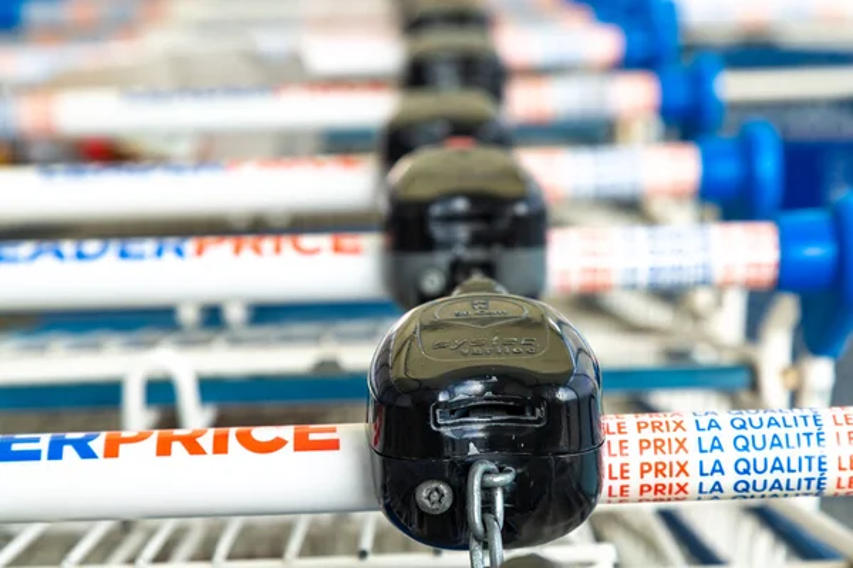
<question>distance camera the plastic end cap at 759,173</question>
<answer>Roughly 78.8 cm.</answer>
<question>Judging from the image, how far is the black plastic coin lock at 485,415 from the plastic end cap at 759,173?</question>
<answer>I'd say 34.9 cm.</answer>
<question>What's the difference between how far the spot at pixel 233,114 is and how far the spot at pixel 23,181 is from the camera?</question>
<answer>Roughly 15.0 cm.</answer>
<question>does the camera sit more than 70 cm from the black plastic coin lock at 485,415</question>
<answer>No.</answer>
<question>So how far away from us is the spot at pixel 31,381 in this picture?</question>
<answer>It's roughly 80.4 cm from the lens.</answer>
<question>The spot at pixel 233,114 to the spot at pixel 23,181, how far?</question>
<answer>Somewhere around 17.6 cm.</answer>
<question>Tell me the distance between the camera and the spot at pixel 548,107.</question>
<answer>Looks like 96.7 cm.</answer>
<question>How far apart are the spot at pixel 548,107 and the spot at pixel 31,381 in real space, point to point?</question>
<answer>It's about 33.8 cm.</answer>
